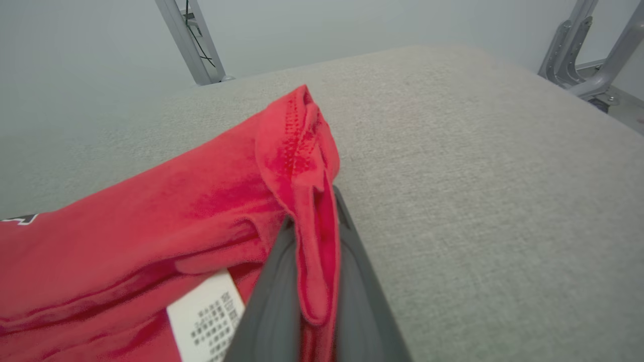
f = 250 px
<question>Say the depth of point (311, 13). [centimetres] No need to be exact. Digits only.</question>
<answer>57</answer>
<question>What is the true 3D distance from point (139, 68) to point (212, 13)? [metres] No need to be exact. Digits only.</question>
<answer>0.22</answer>
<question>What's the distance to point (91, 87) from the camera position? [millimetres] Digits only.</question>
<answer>585</answer>
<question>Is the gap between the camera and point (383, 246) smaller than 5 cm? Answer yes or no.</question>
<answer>no</answer>
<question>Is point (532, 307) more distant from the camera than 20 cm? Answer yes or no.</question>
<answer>no</answer>
